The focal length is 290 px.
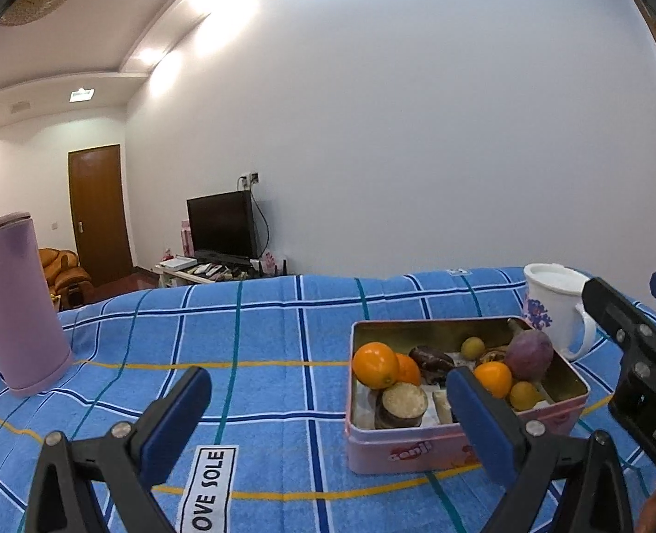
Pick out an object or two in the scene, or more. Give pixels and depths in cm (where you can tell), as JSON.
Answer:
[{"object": "pink tin box", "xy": [409, 453], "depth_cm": 14.7}, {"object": "purple fruit", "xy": [530, 354], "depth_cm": 19.0}, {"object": "tall lilac cylinder", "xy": [15, 305]}]

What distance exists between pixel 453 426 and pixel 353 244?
4.496ft

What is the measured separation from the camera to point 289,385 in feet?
0.84

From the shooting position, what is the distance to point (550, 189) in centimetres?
87.1

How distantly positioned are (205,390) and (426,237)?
4.204ft

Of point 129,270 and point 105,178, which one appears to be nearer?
point 105,178

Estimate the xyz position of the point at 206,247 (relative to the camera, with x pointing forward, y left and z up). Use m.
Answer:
(2.039, 0.934, 0.161)

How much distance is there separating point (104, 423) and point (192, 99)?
2.71 meters

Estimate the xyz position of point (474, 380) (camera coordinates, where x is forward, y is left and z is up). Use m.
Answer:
(0.088, -0.054, -0.041)

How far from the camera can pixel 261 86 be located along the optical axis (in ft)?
5.18

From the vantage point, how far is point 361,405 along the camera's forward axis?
22.5 cm

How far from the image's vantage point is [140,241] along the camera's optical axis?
336.7 centimetres

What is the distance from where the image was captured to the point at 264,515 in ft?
0.40

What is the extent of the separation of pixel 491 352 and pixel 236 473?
0.26 meters

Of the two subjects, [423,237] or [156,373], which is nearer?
[156,373]

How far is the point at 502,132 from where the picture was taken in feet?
3.06

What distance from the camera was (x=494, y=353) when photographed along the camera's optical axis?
0.24 metres

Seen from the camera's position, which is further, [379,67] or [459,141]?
[379,67]
